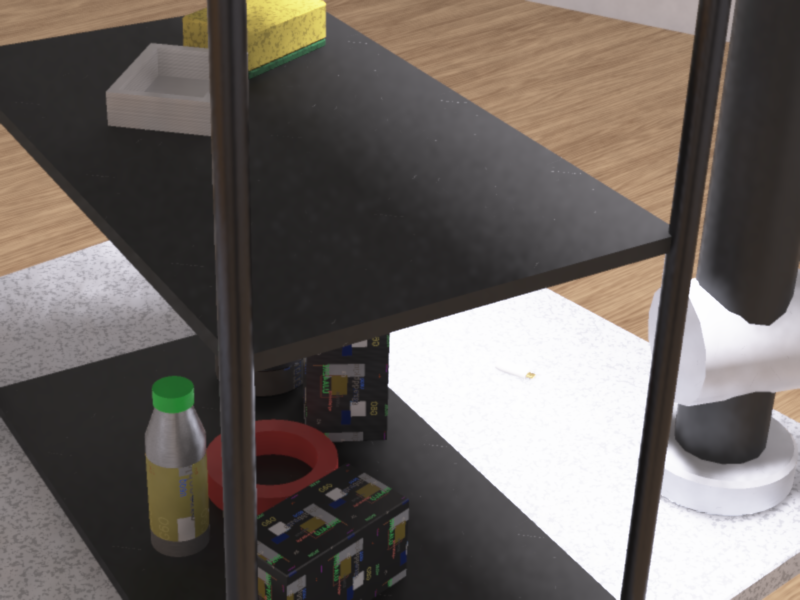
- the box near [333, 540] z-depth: 1.1 meters.
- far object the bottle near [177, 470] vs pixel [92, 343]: Pixel [92, 343].
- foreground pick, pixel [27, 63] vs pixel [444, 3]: Pixel [27, 63].
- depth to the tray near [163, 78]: 1.2 meters.
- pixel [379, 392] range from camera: 1.3 meters.
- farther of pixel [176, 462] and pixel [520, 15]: Pixel [520, 15].
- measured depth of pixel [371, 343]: 1.3 meters.
